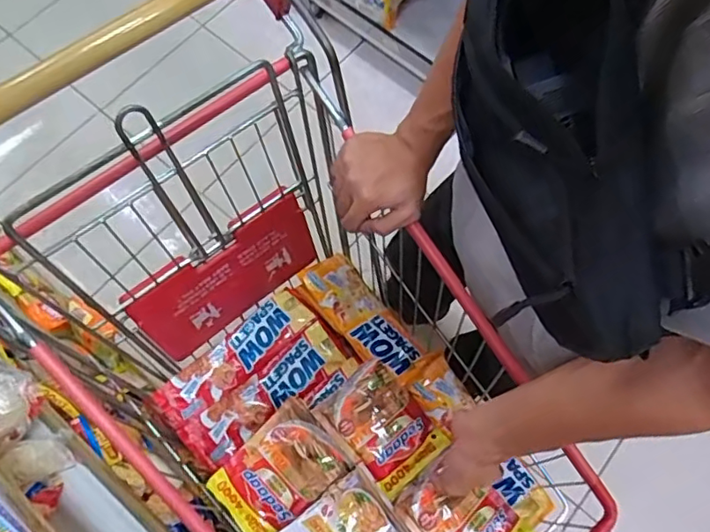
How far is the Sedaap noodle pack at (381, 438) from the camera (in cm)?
70.4
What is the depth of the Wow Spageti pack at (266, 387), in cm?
79.4
